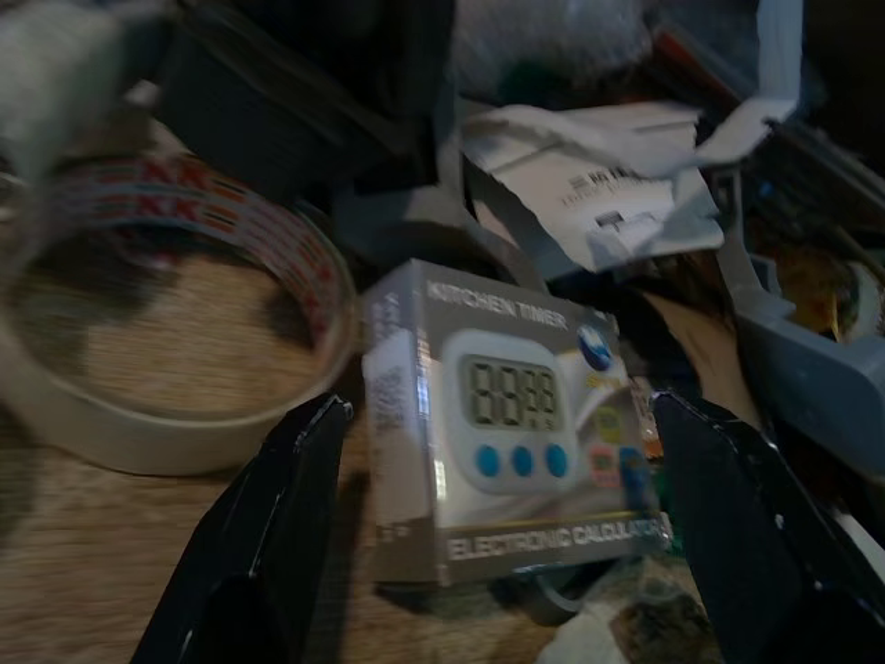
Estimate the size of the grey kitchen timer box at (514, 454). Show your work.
True size ~ 7.3 cm
Edge pixels: (504, 284), (521, 571)
Size in pixels = sqrt((521 - 504)**2 + (571 - 284)**2) = 288 px
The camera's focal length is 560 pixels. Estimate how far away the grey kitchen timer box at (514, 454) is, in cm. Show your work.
Depth = focal length * true size / size in pixels = 560 * 7.3 / 288 = 14.2 cm
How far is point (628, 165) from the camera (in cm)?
19.8
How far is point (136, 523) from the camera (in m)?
0.119
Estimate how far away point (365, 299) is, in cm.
15.0
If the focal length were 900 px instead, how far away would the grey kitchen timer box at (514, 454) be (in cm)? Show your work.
Depth = focal length * true size / size in pixels = 900 * 7.3 / 288 = 22.8 cm
